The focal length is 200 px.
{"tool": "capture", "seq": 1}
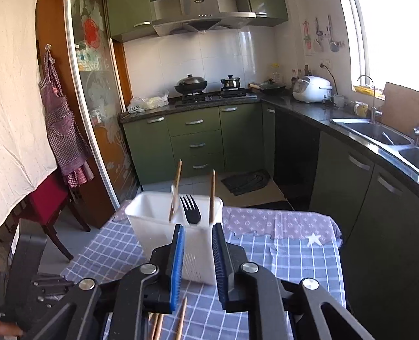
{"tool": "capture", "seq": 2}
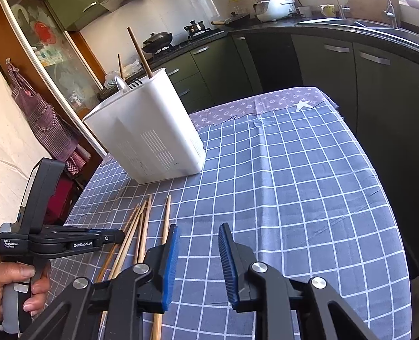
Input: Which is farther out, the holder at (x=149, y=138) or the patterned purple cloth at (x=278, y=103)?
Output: I think the patterned purple cloth.
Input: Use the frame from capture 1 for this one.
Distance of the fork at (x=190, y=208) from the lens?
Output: 30.3 cm from the camera.
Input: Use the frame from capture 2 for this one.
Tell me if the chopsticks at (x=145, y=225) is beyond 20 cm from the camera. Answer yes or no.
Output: yes
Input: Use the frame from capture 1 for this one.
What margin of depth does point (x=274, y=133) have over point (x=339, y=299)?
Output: Point (x=274, y=133) is 133.5 cm farther back.
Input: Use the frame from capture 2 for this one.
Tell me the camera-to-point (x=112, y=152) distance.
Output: It's roughly 29.2 cm from the lens.
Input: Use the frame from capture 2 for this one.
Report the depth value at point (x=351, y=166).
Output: Roughly 20.1 cm from the viewpoint.
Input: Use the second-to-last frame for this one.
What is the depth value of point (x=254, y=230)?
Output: 42.6 cm, roughly.
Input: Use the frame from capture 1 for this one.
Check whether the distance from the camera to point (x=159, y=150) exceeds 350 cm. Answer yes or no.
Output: no
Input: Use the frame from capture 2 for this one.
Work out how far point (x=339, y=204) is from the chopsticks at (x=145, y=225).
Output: Just about 24.7 cm.
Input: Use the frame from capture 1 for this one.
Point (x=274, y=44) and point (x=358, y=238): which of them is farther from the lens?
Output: point (x=274, y=44)
